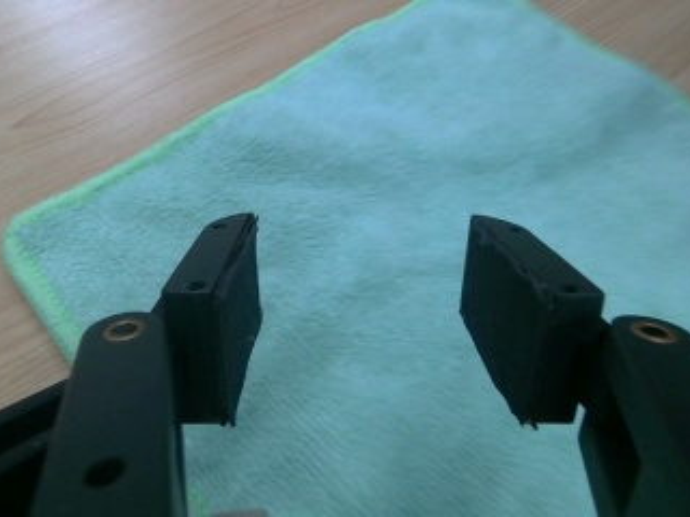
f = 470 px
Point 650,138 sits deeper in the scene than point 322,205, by 3 centimeters.
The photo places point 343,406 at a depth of 14 centimeters.
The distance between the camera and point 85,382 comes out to 6 centimeters.
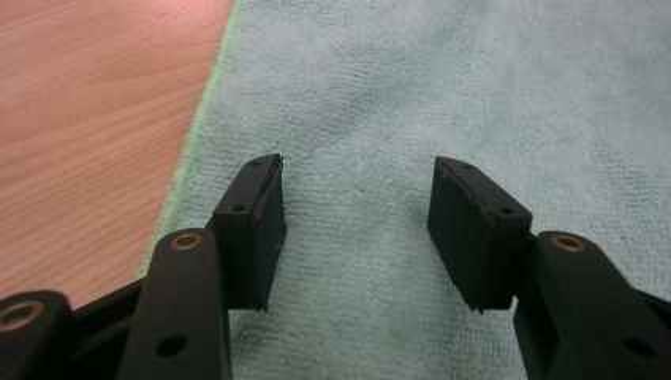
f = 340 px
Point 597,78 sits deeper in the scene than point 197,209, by 4 centimeters.
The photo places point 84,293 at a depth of 10 centimeters.
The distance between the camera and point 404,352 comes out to 9 centimeters.
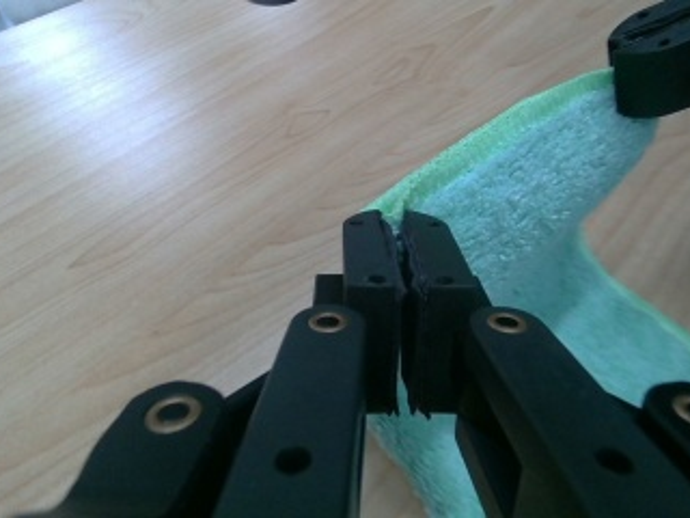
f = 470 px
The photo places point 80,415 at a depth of 17 centimeters.
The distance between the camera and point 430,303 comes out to 8 centimeters.
